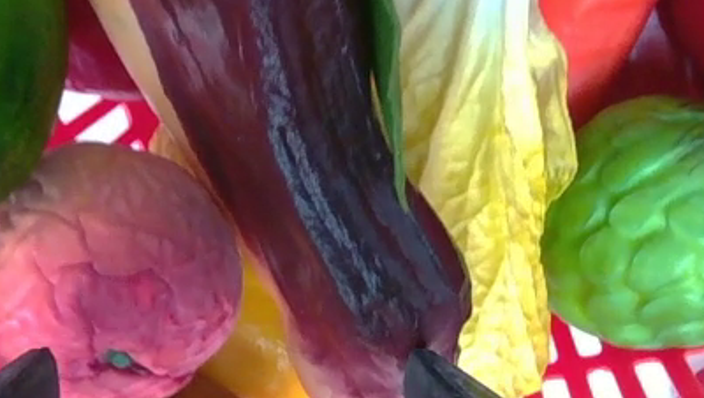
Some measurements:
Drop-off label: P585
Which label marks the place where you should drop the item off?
P585
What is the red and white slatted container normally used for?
Holding or carrying items
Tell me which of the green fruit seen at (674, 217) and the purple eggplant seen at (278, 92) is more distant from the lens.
green fruit
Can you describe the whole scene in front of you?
I see a close-up of what look like fruits and vegetables in a red basket with openings in it. A long dark purple one lies across the middle, with a round pink one on the left, a pale yellow leafy one beside it and a bumpy green one on the right. Dark tips, likely my gripper's, show at the bottom edge.
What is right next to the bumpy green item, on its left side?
A yellow, wrinkled leafy item is just to the left of the bumpy green item.
